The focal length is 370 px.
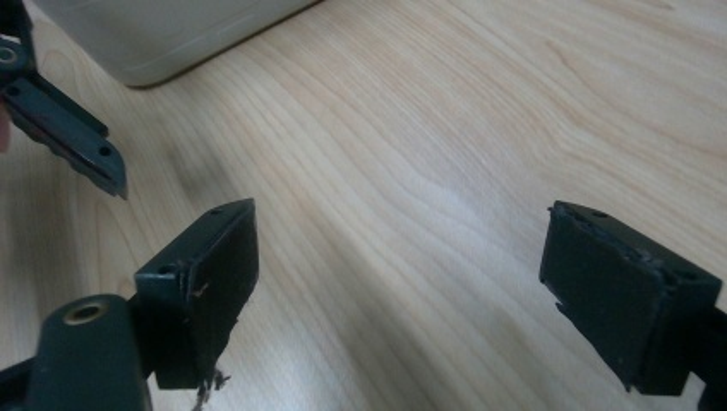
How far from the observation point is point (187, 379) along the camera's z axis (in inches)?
2.63

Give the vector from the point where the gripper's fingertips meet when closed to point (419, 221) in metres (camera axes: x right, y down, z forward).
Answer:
(0.013, 0.000, 0.035)

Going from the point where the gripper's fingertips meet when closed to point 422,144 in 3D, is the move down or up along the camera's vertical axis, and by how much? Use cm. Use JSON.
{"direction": "up", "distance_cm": 3.3}

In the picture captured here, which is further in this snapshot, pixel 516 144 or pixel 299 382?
pixel 516 144

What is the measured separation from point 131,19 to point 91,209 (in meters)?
0.096

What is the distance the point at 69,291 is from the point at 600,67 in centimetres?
25.6

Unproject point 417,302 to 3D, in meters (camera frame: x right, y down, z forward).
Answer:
(0.019, 0.034, 0.131)

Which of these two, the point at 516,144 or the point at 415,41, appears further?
the point at 415,41

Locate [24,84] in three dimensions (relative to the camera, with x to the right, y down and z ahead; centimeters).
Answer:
(-10.0, -3.6, 10.9)

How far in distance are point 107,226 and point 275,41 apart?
0.137 m

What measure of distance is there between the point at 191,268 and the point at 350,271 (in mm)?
82

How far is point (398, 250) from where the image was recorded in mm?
142

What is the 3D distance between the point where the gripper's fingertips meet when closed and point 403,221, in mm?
36

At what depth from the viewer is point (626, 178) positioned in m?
0.142

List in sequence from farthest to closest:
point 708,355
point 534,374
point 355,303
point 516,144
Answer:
point 516,144 > point 355,303 > point 534,374 > point 708,355

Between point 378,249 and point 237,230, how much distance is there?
7.1 cm

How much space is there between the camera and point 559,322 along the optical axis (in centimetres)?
12.0

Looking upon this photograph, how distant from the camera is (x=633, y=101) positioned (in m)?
0.160

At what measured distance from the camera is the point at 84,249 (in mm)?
166

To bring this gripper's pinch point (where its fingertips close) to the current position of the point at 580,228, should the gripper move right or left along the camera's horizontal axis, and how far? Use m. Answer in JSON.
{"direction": "right", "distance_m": 0.037}

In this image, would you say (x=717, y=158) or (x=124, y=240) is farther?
(x=124, y=240)

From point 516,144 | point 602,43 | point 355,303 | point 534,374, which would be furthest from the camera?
point 602,43

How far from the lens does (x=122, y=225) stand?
0.170 meters

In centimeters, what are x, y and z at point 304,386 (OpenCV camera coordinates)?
(-1.9, 6.0, 12.3)

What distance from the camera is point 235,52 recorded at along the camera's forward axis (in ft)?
0.733

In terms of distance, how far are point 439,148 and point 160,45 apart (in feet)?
0.527

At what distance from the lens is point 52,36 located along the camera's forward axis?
266mm
